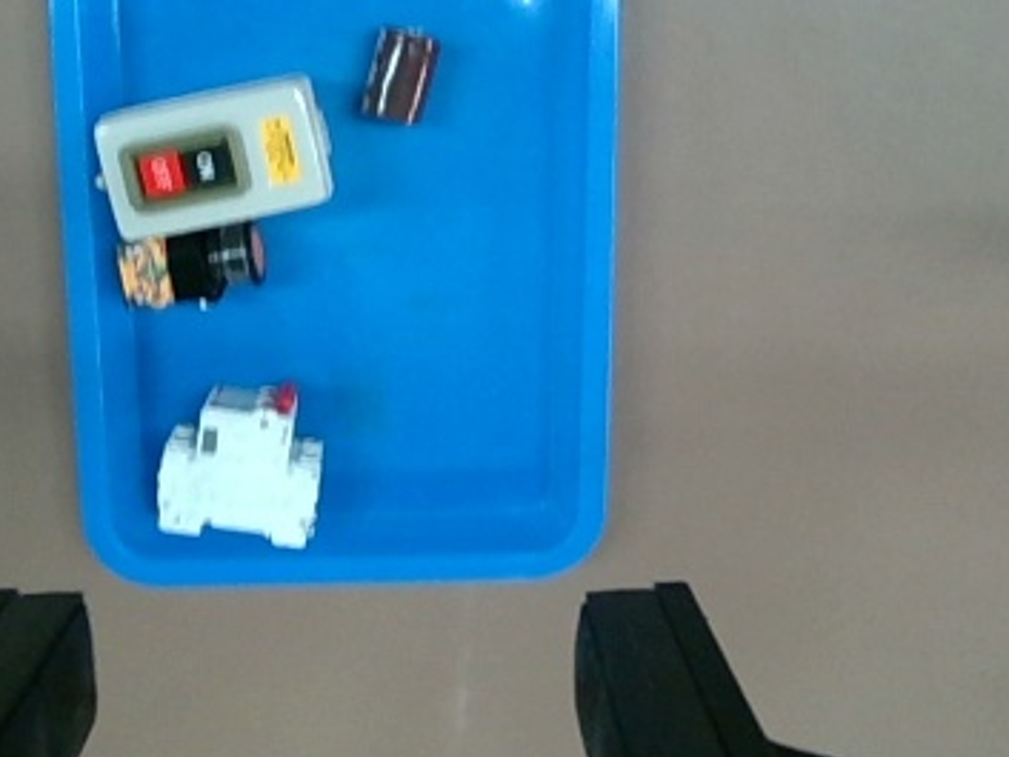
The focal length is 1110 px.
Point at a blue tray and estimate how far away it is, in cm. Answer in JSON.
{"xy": [433, 304], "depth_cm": 56.9}
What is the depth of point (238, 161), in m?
0.50
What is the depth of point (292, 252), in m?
0.56
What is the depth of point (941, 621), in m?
0.61
